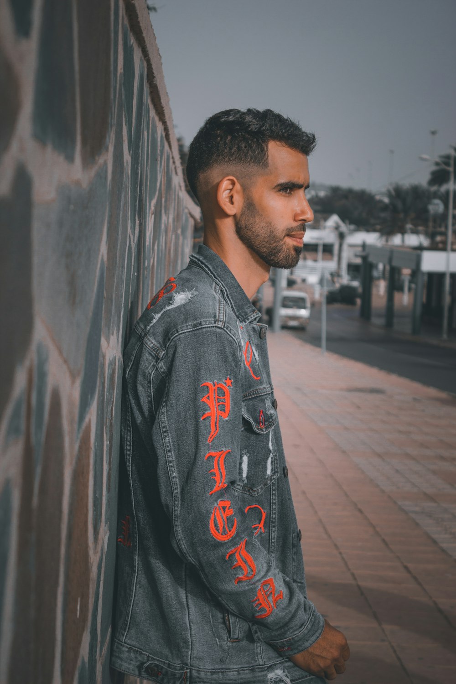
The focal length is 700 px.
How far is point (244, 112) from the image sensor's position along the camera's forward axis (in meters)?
1.89

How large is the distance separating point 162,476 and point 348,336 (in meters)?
31.2

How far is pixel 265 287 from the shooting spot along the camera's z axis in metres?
73.1

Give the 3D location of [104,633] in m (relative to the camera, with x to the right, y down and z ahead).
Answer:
(-0.32, 0.75, 1.79)

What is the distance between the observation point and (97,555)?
1.63m

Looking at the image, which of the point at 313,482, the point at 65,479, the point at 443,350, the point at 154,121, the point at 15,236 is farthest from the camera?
the point at 443,350

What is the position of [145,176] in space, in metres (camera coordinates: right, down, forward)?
(-0.30, -0.60, 2.53)

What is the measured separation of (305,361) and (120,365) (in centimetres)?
1772

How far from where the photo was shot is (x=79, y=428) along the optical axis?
1295 mm

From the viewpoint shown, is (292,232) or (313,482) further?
(313,482)

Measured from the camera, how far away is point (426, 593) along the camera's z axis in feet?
13.8

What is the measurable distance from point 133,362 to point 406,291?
210ft

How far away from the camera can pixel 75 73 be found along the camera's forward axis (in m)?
1.06

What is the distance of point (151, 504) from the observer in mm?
1764

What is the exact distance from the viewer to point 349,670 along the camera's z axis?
3359mm

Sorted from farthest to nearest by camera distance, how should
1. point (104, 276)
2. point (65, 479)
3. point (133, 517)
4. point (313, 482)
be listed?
point (313, 482)
point (133, 517)
point (104, 276)
point (65, 479)

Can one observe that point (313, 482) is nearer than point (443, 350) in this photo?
Yes

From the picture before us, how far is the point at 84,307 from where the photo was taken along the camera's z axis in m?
1.23

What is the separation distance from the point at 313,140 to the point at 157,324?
2.37ft

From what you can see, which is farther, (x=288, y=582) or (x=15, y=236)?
(x=288, y=582)

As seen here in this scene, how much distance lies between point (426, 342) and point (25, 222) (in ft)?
104

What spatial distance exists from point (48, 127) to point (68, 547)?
0.74 metres

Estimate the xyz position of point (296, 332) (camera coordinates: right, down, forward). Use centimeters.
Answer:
(345, -49, 3500)
